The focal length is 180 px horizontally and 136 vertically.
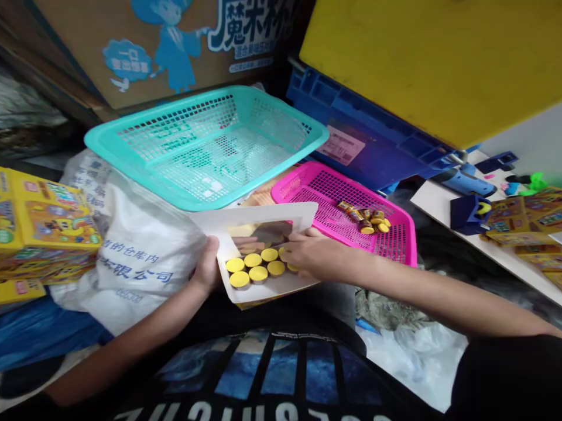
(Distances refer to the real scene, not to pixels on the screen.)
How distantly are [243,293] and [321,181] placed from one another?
413mm

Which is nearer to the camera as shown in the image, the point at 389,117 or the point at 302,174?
the point at 389,117

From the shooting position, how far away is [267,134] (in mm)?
457

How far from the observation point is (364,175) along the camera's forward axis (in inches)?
20.46

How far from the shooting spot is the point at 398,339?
609 millimetres

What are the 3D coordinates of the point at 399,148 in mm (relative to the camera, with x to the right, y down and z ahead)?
(233, -160, 363)

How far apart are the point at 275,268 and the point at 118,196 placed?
299 mm

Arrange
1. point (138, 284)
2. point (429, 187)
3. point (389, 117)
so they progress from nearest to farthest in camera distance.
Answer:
point (138, 284) → point (389, 117) → point (429, 187)

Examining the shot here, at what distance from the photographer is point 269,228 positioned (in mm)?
431

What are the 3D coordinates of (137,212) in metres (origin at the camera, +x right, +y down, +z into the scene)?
(-0.230, 0.004, 0.296)

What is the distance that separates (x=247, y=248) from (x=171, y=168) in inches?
10.25

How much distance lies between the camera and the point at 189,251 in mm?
331

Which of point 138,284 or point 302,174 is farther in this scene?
point 302,174

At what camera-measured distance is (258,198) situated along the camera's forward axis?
442mm

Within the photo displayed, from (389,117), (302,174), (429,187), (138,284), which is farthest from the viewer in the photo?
(429,187)

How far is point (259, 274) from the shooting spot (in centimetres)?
31.4

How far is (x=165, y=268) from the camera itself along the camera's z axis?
311 mm

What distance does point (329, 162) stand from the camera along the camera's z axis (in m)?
0.538

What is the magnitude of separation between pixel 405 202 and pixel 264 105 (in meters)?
0.781

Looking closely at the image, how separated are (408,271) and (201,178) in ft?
1.286

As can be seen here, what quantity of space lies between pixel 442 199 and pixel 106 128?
87.3 centimetres

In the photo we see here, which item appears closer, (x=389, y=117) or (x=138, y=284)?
(x=138, y=284)

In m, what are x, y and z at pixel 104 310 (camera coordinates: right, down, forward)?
(-0.283, 0.213, 0.293)
